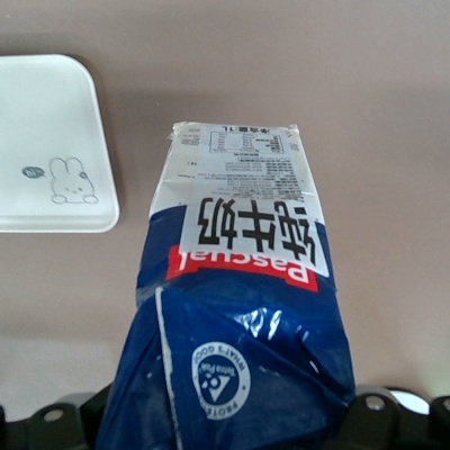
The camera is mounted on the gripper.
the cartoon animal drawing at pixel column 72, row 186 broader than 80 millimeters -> no
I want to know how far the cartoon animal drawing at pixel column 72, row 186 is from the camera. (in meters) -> about 0.536 meters
